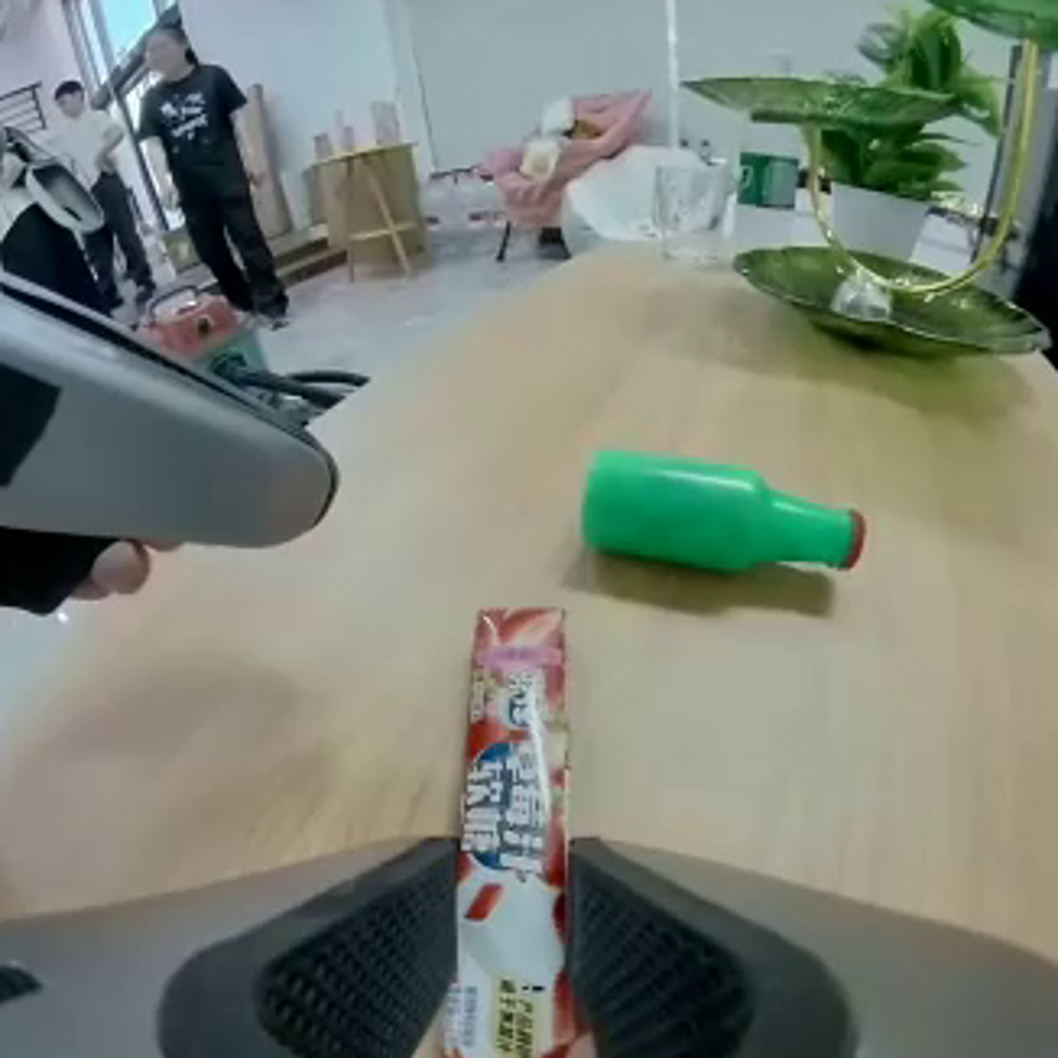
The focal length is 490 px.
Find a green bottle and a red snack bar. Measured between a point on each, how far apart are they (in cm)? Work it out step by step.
Green bottle: pixel (712, 514), depth ≈ 14.9 cm
Red snack bar: pixel (511, 735), depth ≈ 12.2 cm
Difference across the image ≈ 8.8 cm
Depth difference = 14.9 - 12.2 = 2.7 cm
Total distance = sqrt(difference across the image^2 + depth difference^2) = sqrt(8.8^2 + 2.7^2) = 9.2 cm
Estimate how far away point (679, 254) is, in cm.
47.1
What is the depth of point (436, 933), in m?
0.096
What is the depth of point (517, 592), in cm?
17.1
